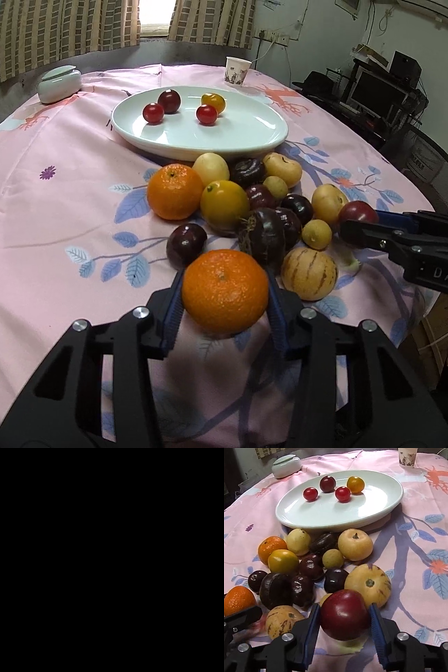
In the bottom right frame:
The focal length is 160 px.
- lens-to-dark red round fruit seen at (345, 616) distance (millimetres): 103
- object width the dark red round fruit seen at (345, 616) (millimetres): 36
